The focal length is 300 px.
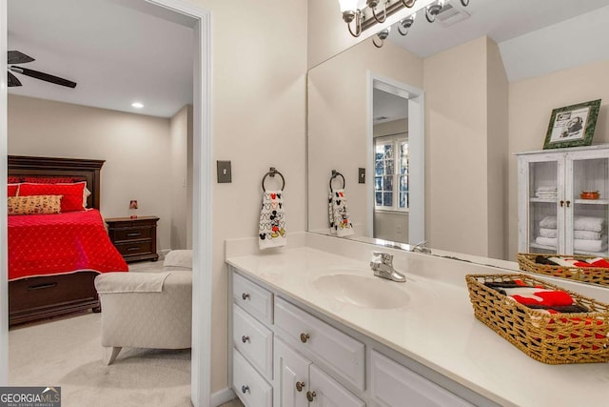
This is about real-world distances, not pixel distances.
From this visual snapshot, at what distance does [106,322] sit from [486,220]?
2357 mm

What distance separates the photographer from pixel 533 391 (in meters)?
0.56

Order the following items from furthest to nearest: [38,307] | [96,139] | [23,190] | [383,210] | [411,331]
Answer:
[96,139]
[23,190]
[38,307]
[383,210]
[411,331]

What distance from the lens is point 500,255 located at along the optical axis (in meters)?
1.14

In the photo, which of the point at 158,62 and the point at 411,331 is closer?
the point at 411,331

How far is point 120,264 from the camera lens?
3.10m

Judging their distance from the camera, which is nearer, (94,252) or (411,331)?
(411,331)

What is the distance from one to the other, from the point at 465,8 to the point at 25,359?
3461mm

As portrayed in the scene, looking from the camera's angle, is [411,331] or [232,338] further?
[232,338]

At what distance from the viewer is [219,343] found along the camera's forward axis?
1.67 meters

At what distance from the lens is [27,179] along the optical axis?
420 cm

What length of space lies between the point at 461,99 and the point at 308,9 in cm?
134

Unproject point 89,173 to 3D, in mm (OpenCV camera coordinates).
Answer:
(-3374, -464, 4641)

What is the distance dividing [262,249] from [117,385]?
1.29 m

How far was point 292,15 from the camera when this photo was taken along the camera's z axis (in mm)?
1953

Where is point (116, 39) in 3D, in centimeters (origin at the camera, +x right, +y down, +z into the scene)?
(-172, -150, 270)

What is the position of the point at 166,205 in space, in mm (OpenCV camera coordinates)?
(-2543, 35, 5457)

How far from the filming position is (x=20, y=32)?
2.56 metres

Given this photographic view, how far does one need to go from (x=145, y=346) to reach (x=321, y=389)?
5.17ft

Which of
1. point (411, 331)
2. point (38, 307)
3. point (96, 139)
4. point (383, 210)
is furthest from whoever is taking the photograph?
point (96, 139)

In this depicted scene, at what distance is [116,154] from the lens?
496 centimetres

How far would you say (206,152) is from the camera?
1602 millimetres

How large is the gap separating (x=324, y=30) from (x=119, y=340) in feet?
8.17
